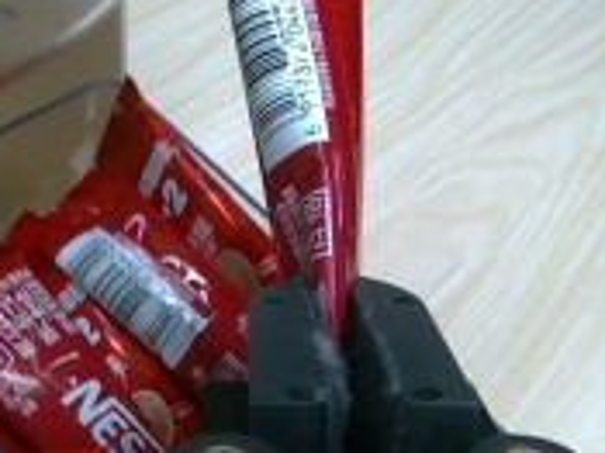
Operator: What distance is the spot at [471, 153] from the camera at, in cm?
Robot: 30.5
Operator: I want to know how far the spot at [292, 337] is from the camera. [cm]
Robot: 8.8
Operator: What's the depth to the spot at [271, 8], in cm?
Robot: 11.0
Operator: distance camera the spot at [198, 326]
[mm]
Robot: 144
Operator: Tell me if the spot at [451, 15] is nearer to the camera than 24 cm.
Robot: No.
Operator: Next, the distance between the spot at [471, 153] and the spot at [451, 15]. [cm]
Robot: 9.7
